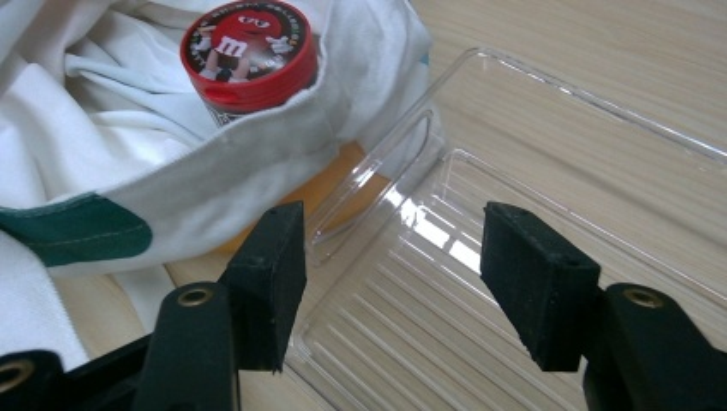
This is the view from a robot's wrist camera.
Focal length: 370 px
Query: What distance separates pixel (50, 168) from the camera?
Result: 21.5 cm
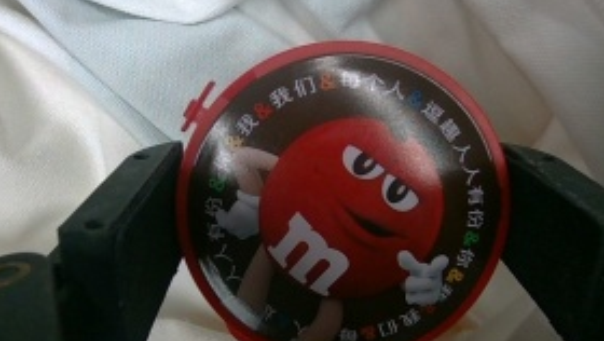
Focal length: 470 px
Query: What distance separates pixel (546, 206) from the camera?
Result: 7.6 cm
